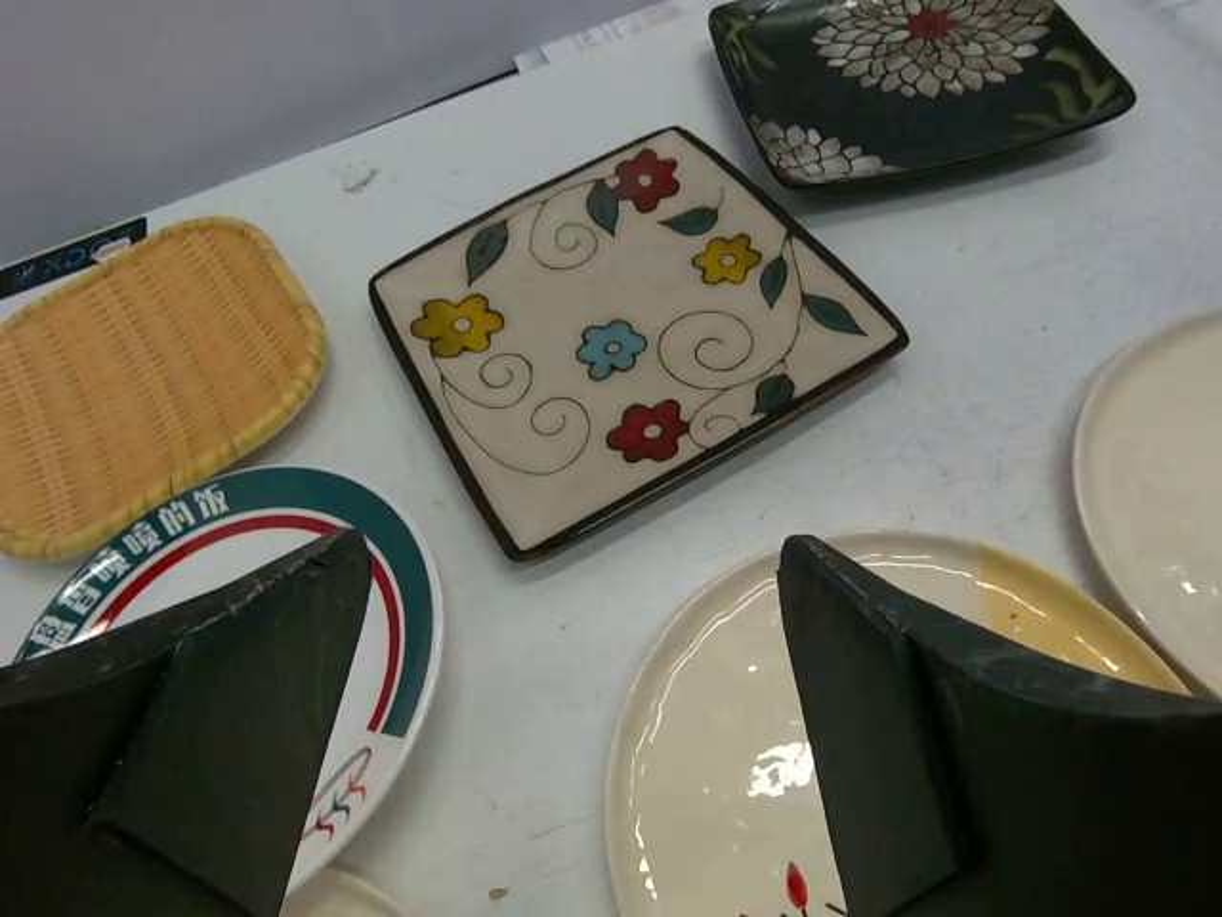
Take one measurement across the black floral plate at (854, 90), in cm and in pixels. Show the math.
Physical span ~ 20.9 cm
Edges: (734, 93), (1135, 93)
Apparent span = 1135 - 734 = 401 px
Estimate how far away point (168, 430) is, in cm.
39.8
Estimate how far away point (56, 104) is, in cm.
48.4
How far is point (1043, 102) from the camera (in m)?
0.414
